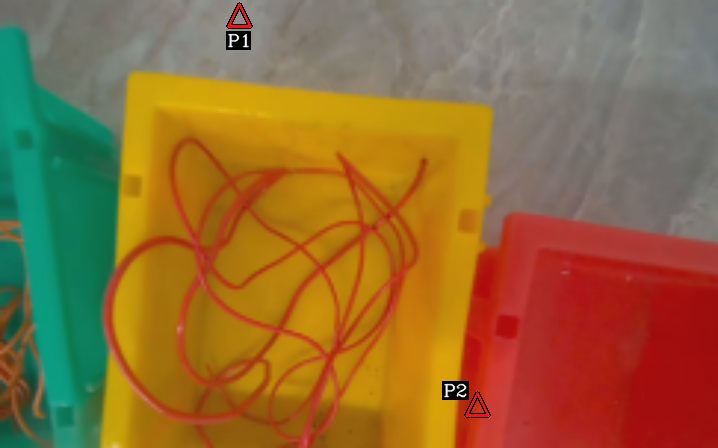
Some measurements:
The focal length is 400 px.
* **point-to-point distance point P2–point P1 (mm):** 202
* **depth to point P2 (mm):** 136
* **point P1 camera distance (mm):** 210
